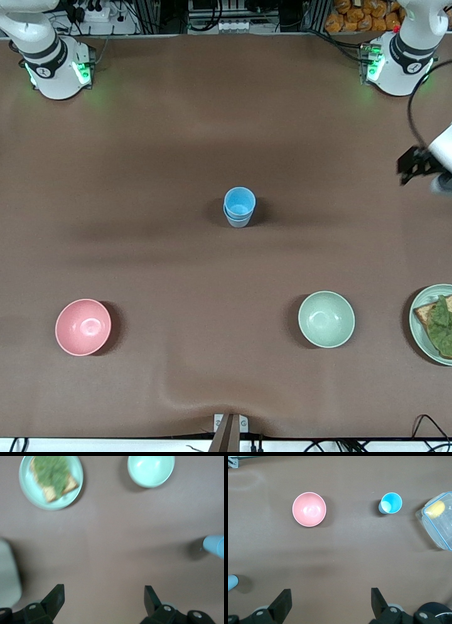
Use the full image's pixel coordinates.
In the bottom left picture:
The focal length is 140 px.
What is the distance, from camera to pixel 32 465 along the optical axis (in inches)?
16.59

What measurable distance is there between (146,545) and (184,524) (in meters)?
0.152

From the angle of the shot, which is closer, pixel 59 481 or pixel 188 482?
pixel 59 481

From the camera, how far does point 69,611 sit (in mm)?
534

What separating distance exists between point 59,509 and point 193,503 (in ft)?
1.530

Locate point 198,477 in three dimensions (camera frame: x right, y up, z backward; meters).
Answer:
(0.291, 0.215, -0.455)

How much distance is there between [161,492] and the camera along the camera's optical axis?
0.462 m

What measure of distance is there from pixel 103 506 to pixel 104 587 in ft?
0.989

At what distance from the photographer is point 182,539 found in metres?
0.490

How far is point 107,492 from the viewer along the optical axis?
18.11 inches

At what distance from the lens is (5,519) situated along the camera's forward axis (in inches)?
18.57

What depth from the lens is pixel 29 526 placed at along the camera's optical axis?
477 millimetres

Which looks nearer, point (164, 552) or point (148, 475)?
point (148, 475)

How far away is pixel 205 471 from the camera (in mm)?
451

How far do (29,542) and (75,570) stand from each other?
7.62 inches

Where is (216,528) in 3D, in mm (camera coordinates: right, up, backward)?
(373, 48, -485)

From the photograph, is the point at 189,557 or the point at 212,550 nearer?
the point at 212,550
